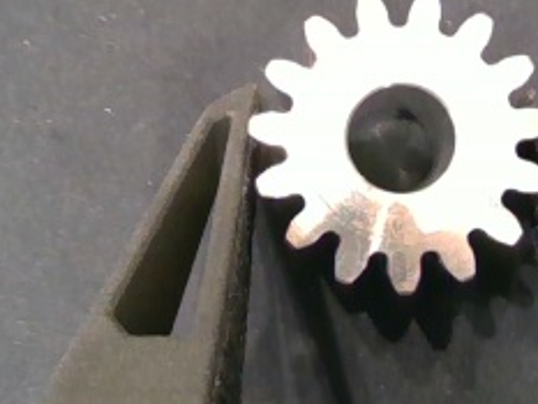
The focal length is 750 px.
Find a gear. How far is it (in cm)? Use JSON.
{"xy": [400, 130], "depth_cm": 12.5}
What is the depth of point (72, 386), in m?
0.071
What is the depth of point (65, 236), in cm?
13.1
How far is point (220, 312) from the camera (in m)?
0.078
